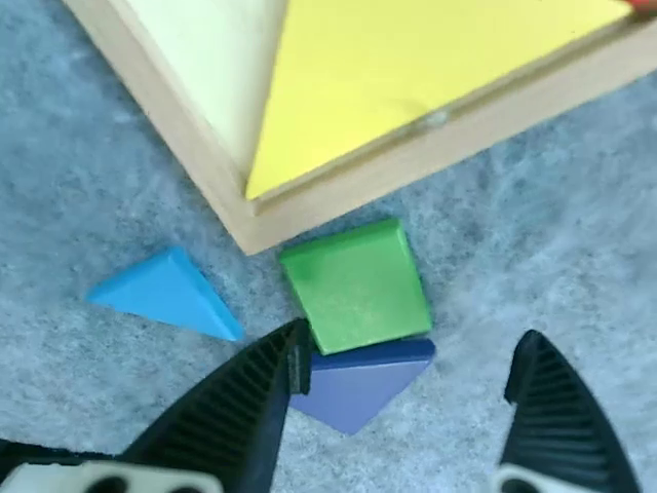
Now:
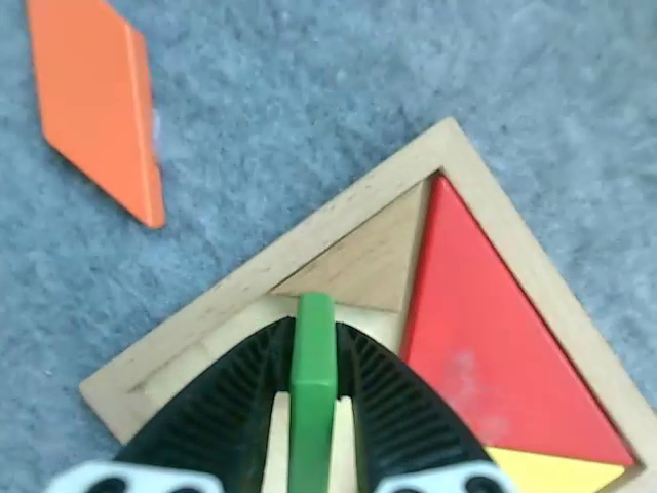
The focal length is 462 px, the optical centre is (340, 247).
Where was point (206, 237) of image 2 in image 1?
out of view
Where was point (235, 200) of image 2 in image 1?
out of view
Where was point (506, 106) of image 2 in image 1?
out of view
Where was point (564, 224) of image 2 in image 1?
out of view
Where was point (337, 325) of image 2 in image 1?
on the gripper
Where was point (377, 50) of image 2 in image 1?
out of view
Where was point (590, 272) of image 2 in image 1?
out of view
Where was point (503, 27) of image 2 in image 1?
out of view
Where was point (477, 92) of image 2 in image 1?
out of view
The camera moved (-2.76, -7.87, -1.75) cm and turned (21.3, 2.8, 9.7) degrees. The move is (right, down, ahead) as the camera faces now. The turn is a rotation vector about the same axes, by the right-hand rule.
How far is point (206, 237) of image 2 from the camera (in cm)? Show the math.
In image 1: out of view, so can't triangulate
Depth by eye ~ 12.5 cm
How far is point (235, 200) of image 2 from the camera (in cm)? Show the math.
In image 1: out of view, so can't triangulate
Depth by eye ~ 12.4 cm
